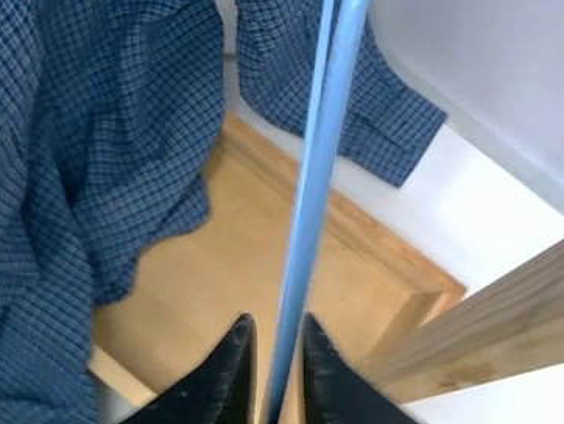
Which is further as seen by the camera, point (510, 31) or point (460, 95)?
point (460, 95)

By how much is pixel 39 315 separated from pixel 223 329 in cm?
14.7

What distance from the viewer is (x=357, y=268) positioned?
54.5 centimetres

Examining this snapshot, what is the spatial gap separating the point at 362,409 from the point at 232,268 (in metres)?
0.449

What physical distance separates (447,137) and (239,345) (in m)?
0.536

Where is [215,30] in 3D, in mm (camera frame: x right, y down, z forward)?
(-59, -161, 553)

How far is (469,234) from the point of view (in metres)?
0.577

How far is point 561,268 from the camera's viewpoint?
0.196 meters

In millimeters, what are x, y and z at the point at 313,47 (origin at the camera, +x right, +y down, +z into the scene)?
(30, -153, 577)

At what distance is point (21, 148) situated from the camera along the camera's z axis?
379 mm

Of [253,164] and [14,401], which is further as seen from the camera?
[253,164]

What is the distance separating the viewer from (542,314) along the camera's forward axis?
0.591 feet

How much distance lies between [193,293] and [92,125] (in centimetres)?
16.3

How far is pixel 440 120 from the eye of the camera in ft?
2.000

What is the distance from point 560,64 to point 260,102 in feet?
0.863

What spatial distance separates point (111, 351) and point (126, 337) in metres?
0.017

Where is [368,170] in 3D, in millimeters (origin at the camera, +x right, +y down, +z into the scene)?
(83, -39, 588)

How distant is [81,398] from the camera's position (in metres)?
0.435

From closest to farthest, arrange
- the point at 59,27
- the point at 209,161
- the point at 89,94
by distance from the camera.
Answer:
the point at 59,27 < the point at 89,94 < the point at 209,161

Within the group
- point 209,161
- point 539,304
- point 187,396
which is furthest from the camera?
point 209,161

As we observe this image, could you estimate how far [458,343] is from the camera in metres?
0.248

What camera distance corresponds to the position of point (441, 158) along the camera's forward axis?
1.983 feet

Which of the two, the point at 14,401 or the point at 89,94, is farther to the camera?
the point at 89,94
